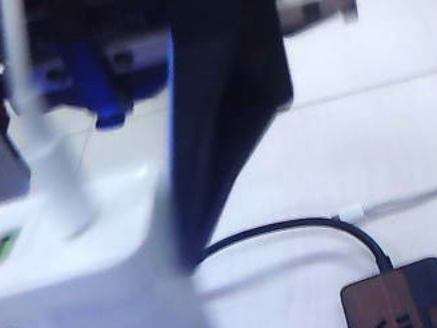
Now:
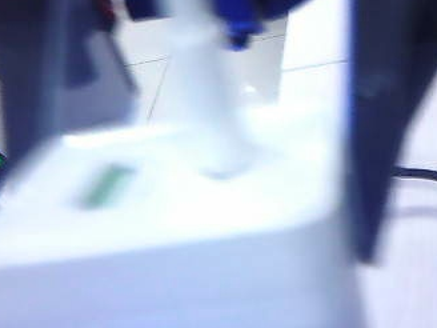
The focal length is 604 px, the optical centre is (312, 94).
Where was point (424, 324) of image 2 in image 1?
out of view
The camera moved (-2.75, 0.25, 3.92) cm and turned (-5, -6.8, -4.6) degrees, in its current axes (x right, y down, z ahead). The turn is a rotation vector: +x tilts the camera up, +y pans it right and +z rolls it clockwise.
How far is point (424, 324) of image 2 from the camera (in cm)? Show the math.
Same point in image 1: out of view, so can't triangulate
Depth by eye ~ 37.8 cm
